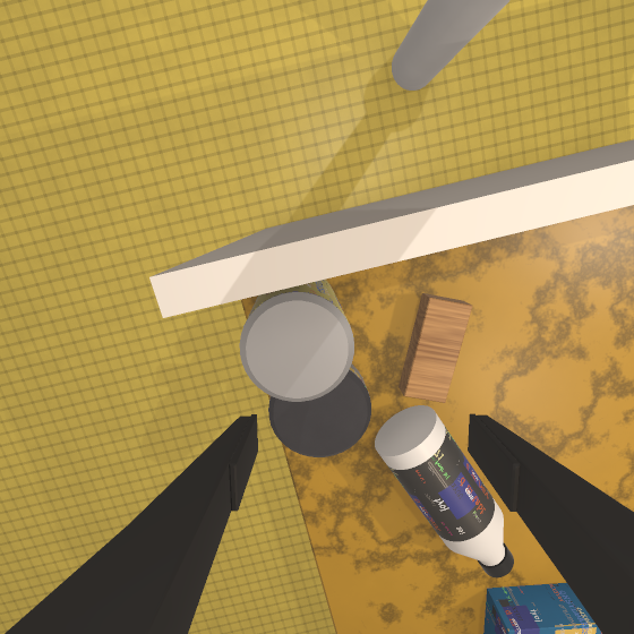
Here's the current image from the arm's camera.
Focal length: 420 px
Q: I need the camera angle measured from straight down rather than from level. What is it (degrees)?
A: 14 deg.
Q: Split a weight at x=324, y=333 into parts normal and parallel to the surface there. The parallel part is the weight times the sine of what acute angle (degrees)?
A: 0 deg.
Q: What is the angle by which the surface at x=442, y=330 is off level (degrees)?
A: 0 deg.
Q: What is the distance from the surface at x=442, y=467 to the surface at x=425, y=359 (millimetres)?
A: 86 mm.
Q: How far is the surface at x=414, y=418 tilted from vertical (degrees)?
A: 0 deg.
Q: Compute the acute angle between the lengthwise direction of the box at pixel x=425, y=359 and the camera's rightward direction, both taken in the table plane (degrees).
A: 79 deg.
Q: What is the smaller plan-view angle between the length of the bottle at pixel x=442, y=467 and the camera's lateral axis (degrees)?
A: 56 deg.
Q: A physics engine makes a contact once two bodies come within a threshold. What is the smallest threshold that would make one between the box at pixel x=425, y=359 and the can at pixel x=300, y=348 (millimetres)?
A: 69 mm.
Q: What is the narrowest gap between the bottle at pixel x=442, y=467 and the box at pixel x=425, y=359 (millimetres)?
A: 6 mm.
